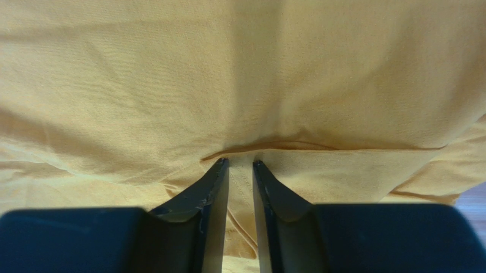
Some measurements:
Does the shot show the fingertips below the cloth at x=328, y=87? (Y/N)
Y
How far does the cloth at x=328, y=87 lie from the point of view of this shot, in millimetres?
124 mm
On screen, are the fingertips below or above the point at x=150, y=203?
above
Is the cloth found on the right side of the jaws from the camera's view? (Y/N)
Y
